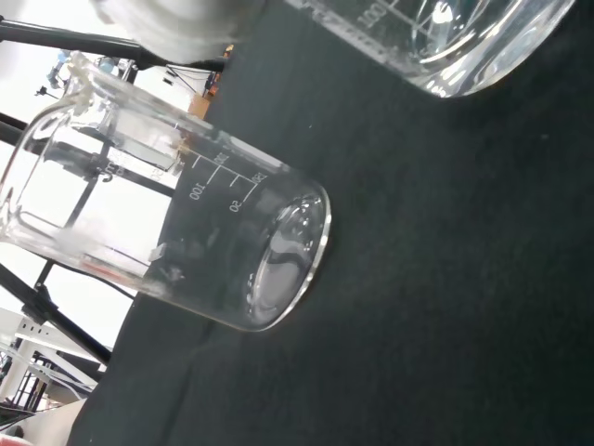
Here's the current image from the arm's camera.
Input: Farther one, point (224, 90) or point (289, 411)?
Output: point (224, 90)
Input: What is the distance between the camera and point (412, 327)? (Unit: centimetres)
Output: 13.5 cm
Input: Based on this photo, what's the distance between point (289, 411) and point (176, 125)? (Unit: centimetres)
Output: 9.8 cm
Input: Estimate how far from the lens point (200, 386) is. (Unit: centimetres)
Output: 24.4 cm
Input: Depth check: which is nearer the camera, point (355, 309) or point (176, 125)?
Output: point (355, 309)
